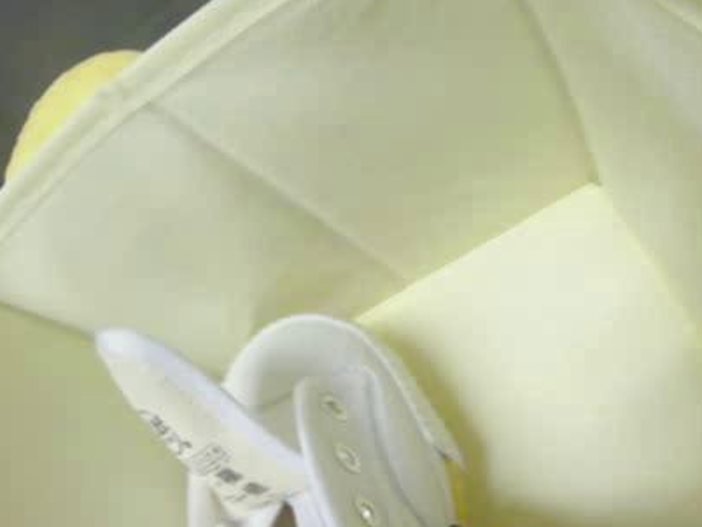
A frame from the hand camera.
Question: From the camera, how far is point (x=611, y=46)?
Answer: about 108 mm

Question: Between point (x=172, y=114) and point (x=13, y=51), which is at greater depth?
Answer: point (x=13, y=51)

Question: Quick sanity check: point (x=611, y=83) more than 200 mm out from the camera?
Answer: no

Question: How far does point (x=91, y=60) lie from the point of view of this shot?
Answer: about 368 mm

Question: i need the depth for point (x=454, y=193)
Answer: about 200 mm

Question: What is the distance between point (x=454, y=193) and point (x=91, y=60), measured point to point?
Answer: about 319 mm

